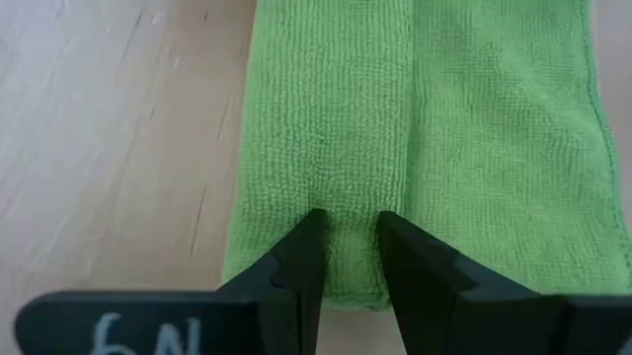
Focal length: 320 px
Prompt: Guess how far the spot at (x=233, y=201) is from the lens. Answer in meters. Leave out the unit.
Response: 0.107

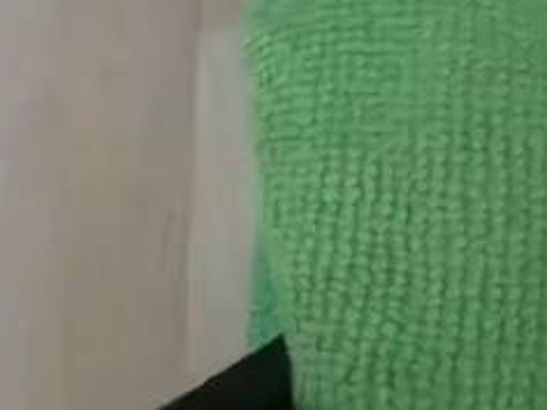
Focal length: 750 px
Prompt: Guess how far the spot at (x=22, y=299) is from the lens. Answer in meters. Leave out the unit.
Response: 0.148

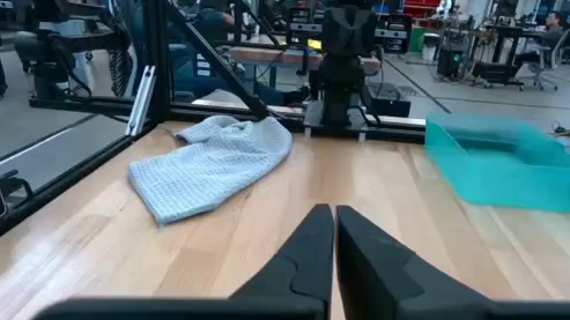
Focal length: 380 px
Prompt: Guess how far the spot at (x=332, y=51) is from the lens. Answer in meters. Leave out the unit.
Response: 0.564

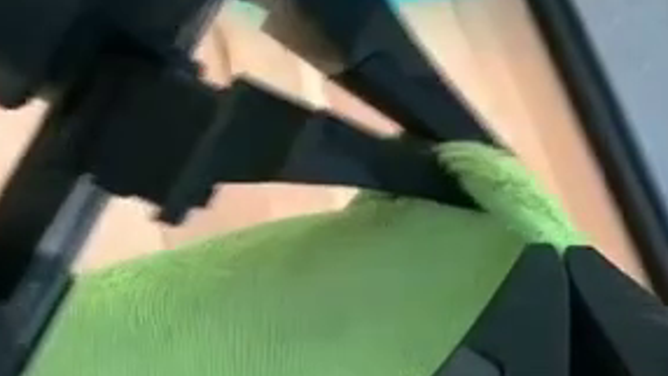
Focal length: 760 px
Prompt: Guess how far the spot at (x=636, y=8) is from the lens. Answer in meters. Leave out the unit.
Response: 1.675

